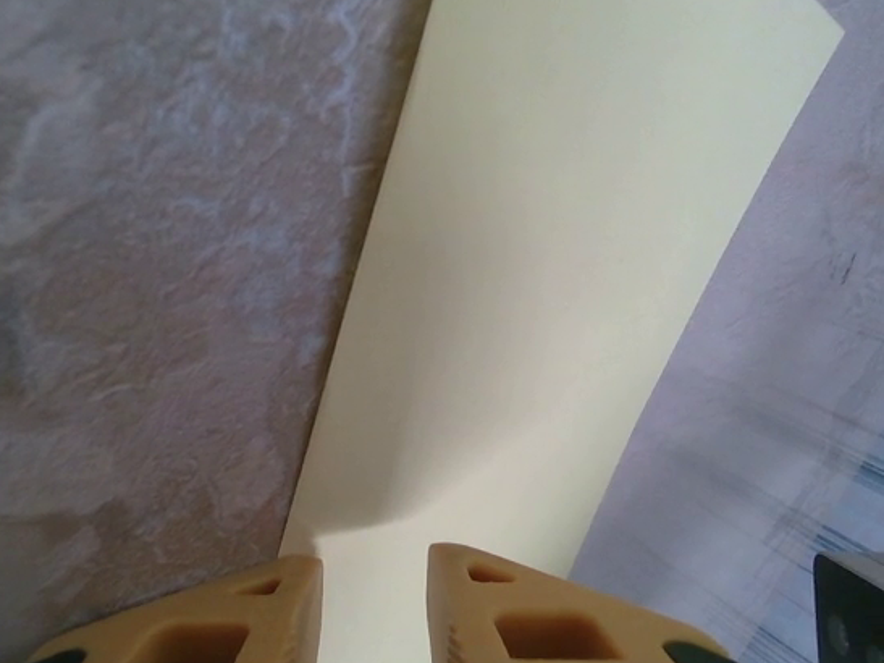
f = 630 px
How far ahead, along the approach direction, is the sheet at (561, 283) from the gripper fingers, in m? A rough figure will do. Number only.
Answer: 0.03
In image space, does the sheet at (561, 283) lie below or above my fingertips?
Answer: above
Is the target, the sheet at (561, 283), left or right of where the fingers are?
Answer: right
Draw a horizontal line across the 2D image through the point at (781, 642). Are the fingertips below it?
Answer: no
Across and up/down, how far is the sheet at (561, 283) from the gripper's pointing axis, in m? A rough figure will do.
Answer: 0.03 to the right / 0.04 up
